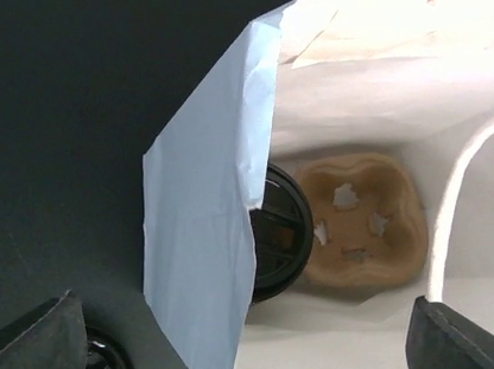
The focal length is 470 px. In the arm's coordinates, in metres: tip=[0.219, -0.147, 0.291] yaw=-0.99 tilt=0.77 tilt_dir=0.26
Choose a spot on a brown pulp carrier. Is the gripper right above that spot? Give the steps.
Brown pulp carrier: at (362, 220)
Spot straight below the gripper: (187, 311)
Offset right in the image: about 0.179 m
Offset up in the image: about 0.069 m
Image right, in the arm's axes = (cos(yaw), sin(yaw)) = (cos(-0.99), sin(-0.99)) = (0.549, -0.836)
Image up, in the arm's axes = (-sin(yaw), cos(yaw)) = (0.836, 0.549)
Move = offset right * image right + offset up * image up = 0.179 * (0.549, -0.836) + 0.069 * (0.836, 0.549) = (0.156, -0.112) m
Target = tip + move = (0.219, -0.147) + (0.156, -0.112) = (0.375, -0.259) m
Length of the move = sqrt(0.156^2 + (-0.112)^2) = 0.192 m
Lined up (within 0.02 m)? 0.192 >= 0.02, so no
